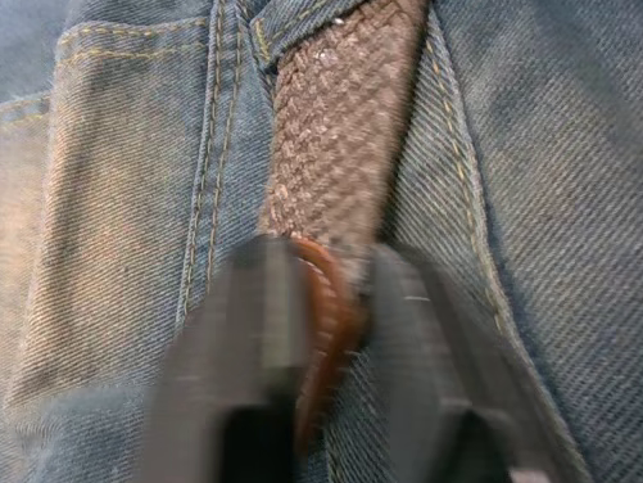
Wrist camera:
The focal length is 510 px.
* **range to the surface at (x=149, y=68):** 13.6 cm
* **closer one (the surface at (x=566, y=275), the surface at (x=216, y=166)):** the surface at (x=566, y=275)
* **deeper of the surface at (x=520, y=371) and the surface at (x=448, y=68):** the surface at (x=448, y=68)
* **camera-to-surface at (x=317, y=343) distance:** 8.6 cm
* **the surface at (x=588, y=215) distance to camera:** 8.9 cm
